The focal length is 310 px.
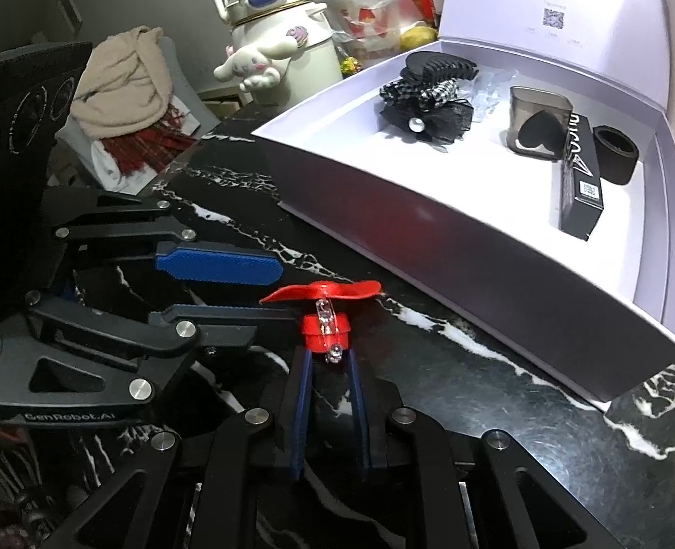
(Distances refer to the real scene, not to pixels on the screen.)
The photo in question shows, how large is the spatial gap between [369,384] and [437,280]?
0.188 ft

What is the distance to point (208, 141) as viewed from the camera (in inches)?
12.57

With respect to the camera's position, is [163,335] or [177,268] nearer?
[163,335]

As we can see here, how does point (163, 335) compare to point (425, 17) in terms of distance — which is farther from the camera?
point (425, 17)

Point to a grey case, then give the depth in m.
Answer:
(536, 124), 0.154 m

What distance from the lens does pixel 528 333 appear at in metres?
0.10

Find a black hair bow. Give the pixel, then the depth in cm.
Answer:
(428, 106), 18.8 cm

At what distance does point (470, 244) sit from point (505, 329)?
0.04 meters

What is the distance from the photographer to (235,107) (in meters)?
0.84

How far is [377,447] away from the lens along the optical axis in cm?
7.0

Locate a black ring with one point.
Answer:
[616, 151]

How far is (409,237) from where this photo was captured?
12.2 cm

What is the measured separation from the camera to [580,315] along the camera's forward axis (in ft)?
0.24

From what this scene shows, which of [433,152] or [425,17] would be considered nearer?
[433,152]

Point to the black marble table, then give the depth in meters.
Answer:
(461, 373), 0.116 meters

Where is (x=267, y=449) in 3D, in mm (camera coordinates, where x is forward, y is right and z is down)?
(69, -18, 45)

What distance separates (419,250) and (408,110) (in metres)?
0.13

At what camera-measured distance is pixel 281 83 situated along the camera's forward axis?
234 millimetres

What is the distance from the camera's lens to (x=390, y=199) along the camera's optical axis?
114 millimetres

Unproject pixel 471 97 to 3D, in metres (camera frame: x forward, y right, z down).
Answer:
(0.217, 0.117, -0.153)

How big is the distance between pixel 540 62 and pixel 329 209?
22.5 cm

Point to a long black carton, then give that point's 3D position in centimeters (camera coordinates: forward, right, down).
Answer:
(581, 172), at (12.5, 13.5, -5.6)

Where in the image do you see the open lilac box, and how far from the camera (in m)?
(488, 253), 0.093 m
